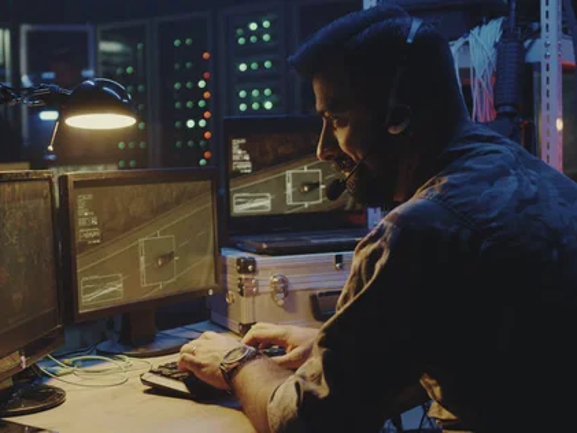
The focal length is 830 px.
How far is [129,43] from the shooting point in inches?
205

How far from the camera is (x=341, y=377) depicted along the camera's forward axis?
120 cm

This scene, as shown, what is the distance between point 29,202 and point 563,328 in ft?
3.54

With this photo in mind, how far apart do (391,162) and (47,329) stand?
0.86 meters

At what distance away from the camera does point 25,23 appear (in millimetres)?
6069

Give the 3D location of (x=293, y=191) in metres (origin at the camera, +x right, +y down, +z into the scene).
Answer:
(0.02, -0.08, 2.68)

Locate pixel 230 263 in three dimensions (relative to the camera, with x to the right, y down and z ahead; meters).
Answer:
(-0.17, 0.14, 2.37)

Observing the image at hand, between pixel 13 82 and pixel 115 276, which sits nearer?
pixel 115 276

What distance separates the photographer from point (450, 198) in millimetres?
1202

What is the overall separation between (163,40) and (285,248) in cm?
304

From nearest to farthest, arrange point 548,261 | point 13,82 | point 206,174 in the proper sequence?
point 548,261
point 206,174
point 13,82

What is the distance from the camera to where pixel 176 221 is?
7.15ft

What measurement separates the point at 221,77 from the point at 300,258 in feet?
8.97

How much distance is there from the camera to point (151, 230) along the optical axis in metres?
2.11

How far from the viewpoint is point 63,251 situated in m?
1.91

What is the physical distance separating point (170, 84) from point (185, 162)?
49cm

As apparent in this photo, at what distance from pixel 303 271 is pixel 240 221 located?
0.36m

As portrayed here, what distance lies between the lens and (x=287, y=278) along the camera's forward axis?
235cm

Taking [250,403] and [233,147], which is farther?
[233,147]

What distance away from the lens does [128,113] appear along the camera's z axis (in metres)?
1.90

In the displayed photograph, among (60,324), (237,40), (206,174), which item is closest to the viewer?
(60,324)

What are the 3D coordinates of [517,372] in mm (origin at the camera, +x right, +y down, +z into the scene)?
(322, 219, 1183)

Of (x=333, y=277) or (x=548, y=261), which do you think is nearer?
(x=548, y=261)
